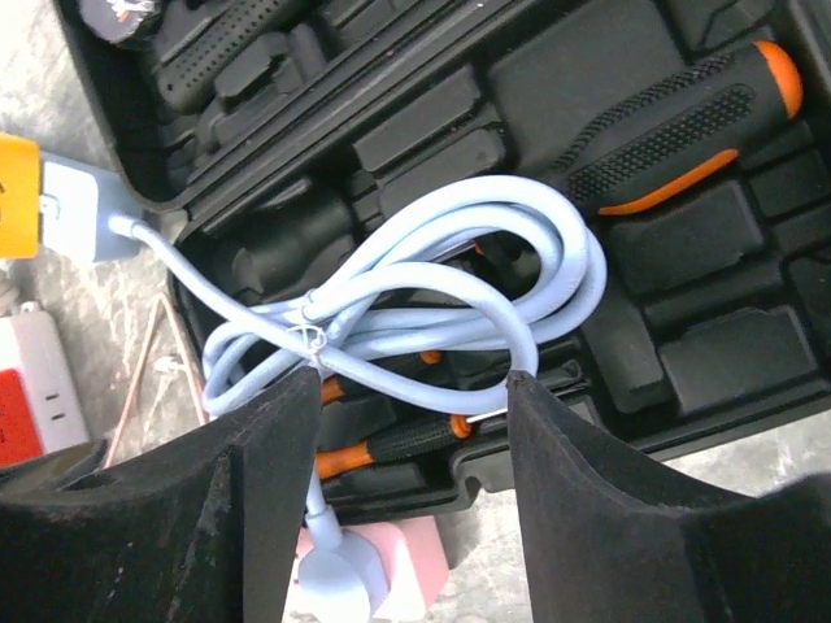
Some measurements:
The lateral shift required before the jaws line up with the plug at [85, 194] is 6.4 inches left.
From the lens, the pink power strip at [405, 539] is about 8.7 inches away.
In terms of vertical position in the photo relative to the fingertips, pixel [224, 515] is further down.
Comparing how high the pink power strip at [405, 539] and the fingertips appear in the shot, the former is lower.
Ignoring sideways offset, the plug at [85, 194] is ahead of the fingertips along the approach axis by 5.3 inches.
